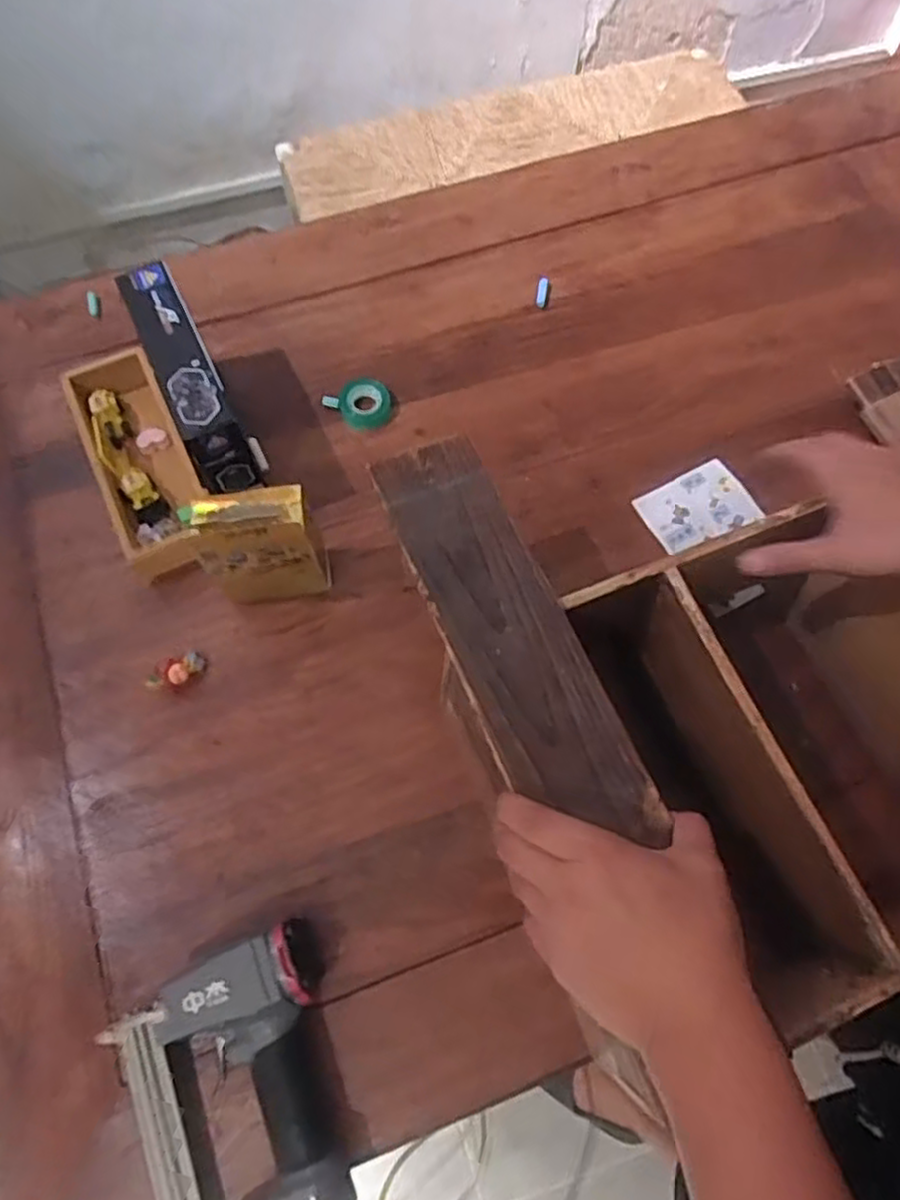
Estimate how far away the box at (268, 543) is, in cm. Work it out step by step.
Endpoints: (197, 558), (322, 537)
True size ~ 10.9 cm
Size in the image = sqrt((322 - 197)**2 + (558 - 537)**2) = 127 px
Focal length ~ 730 px
Depth = focal length * true size / size in the image = 730 * 10.9 / 127 = 62.7 cm
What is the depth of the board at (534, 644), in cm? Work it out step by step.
Endpoints: (428, 445), (624, 838)
True size ~ 29.4 cm
Size in the image = sqrt((624 - 428)**2 + (838 - 445)**2) = 439 px
Depth = focal length * true size / size in the image = 730 * 29.4 / 439 = 48.9 cm
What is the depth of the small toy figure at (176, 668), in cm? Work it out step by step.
Endpoints: (145, 685), (207, 660)
True size ~ 5.9 cm
Size in the image = sqrt((207 - 145)**2 + (685 - 660)**2) = 67 px
Depth = focal length * true size / size in the image = 730 * 5.9 / 67 = 64.3 cm
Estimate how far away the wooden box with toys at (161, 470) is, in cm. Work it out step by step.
Endpoints: (99, 359), (182, 568)
True size ~ 22.0 cm
Size in the image = sqrt((182 - 99)**2 + (568 - 359)**2) = 225 px
Depth = focal length * true size / size in the image = 730 * 22.0 / 225 = 71.4 cm
